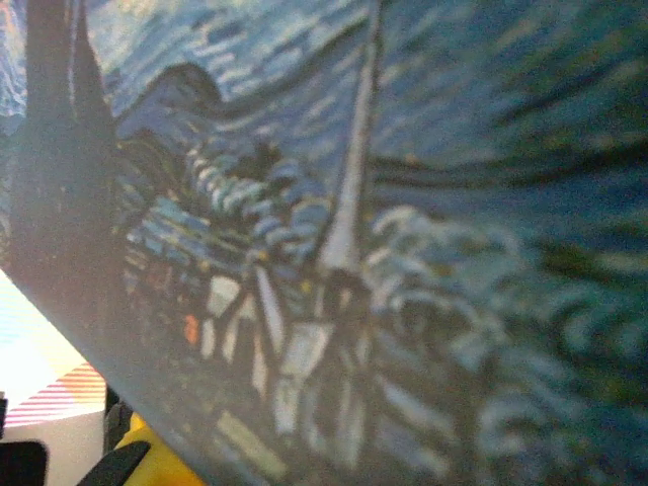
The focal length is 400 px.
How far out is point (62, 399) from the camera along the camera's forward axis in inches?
23.51
